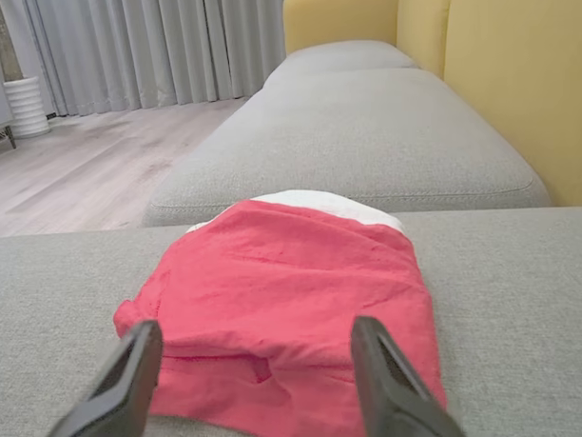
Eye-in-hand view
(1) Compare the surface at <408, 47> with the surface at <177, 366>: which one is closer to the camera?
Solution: the surface at <177, 366>
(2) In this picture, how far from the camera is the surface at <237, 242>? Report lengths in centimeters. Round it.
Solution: About 28 cm from the camera.
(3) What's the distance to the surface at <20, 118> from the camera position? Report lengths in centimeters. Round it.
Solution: 311 cm or so.
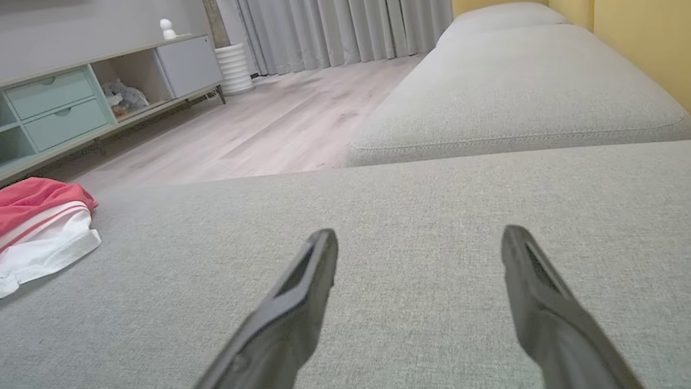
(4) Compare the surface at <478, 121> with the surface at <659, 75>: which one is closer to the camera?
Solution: the surface at <478, 121>
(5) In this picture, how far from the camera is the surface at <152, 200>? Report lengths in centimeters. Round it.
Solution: About 53 cm from the camera.
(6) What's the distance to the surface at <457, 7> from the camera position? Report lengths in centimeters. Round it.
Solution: 269 cm or so.
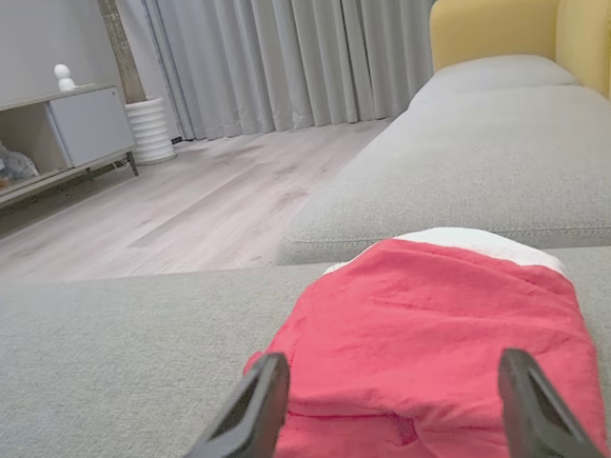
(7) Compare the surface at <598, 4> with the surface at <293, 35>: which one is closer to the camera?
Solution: the surface at <598, 4>
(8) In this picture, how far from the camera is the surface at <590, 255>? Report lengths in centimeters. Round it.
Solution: About 38 cm from the camera.
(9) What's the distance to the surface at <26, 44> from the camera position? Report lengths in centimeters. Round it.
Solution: 310 cm or so.
